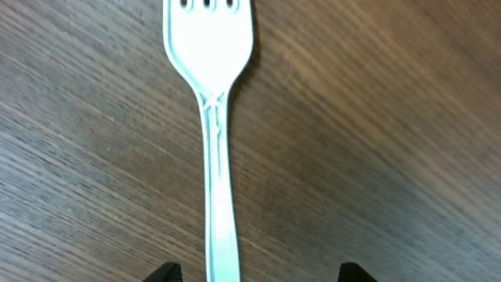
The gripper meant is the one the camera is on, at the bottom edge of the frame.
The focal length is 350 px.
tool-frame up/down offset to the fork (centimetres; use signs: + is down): -6
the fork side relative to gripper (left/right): left
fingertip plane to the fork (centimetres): 4
